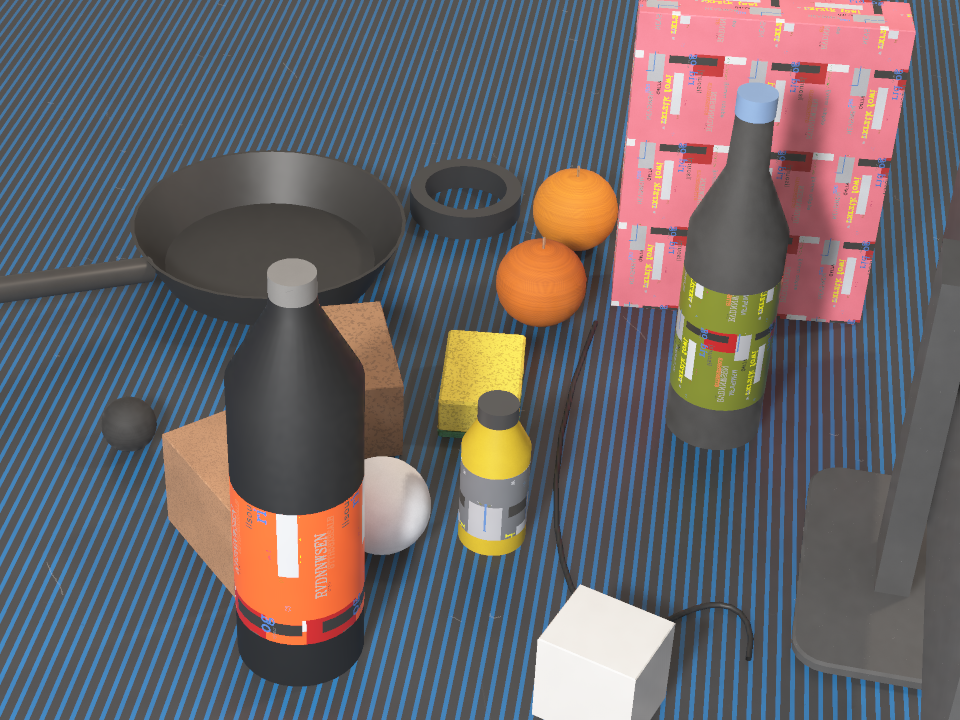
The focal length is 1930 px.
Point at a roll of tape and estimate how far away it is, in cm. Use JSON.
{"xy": [465, 218], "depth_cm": 174.9}
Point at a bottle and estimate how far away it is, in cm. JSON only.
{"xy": [494, 477], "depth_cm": 137.9}
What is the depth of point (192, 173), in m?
1.762
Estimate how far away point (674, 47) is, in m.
1.533
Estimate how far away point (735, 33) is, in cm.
152.2
